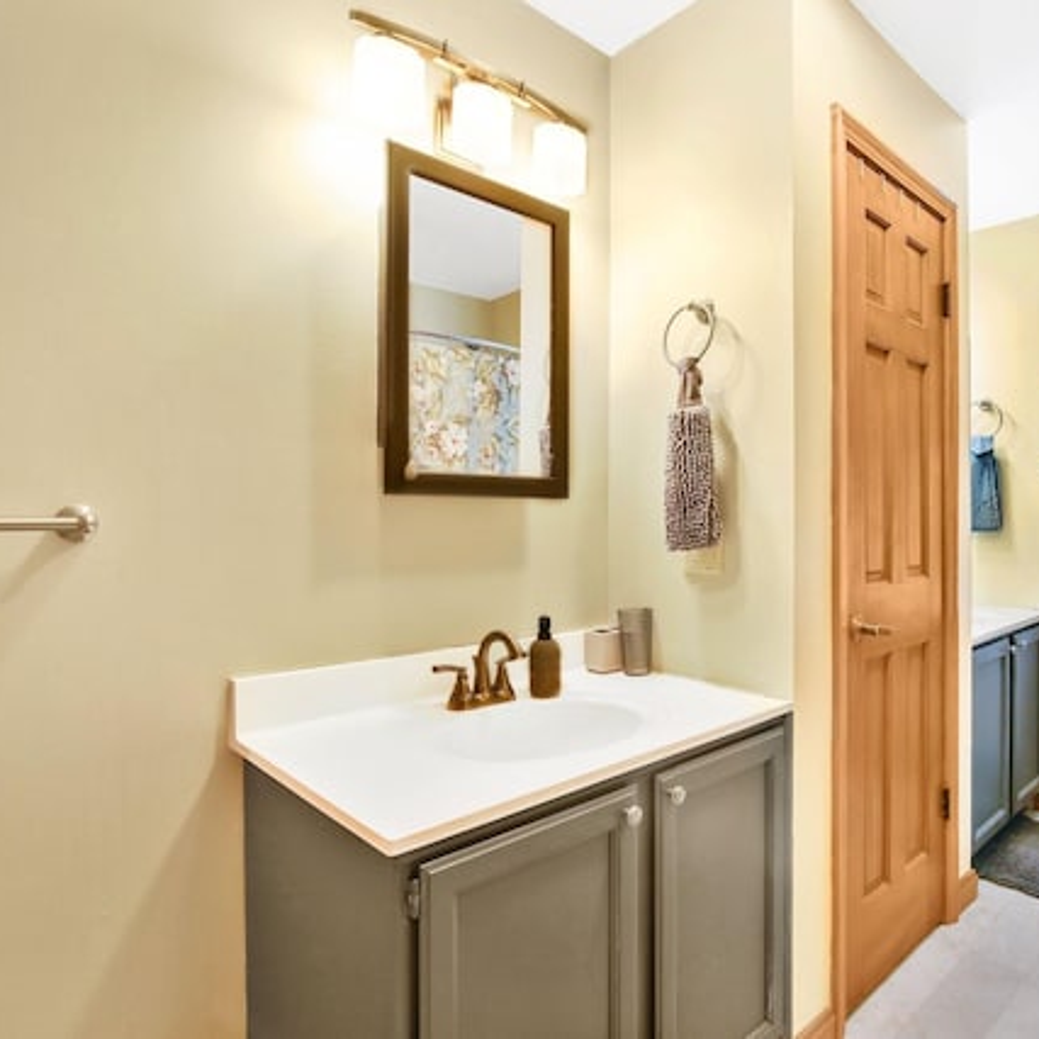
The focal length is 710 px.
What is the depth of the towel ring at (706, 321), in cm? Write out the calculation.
Edges: (692, 300), (692, 365)
Actual size ≈ 15.4 cm
Apparent size = 365 - 300 = 65 px
Depth = focal length · actual size / apparent size = 710 · 15.4 / 65 = 168.2 cm
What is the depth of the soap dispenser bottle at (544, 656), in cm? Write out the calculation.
Edges: (544, 614), (545, 699)
Actual size ≈ 18.8 cm
Apparent size = √((545 - 544)² + (699 - 614)²) = 85 px
Depth = focal length · actual size / apparent size = 710 · 18.8 / 85 = 157.0 cm
